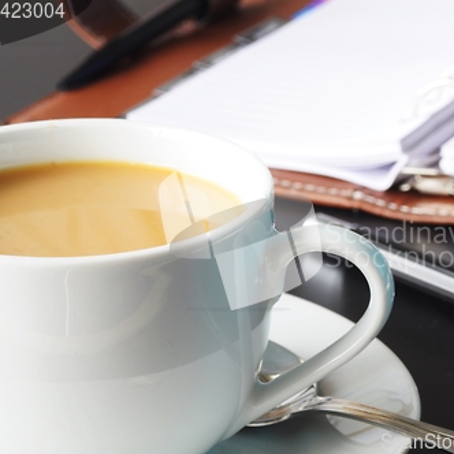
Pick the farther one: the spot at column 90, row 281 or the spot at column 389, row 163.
spot at column 389, row 163

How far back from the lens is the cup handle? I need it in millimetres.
349

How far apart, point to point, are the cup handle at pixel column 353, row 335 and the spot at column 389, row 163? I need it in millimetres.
155

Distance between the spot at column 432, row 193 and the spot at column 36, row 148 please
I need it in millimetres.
170

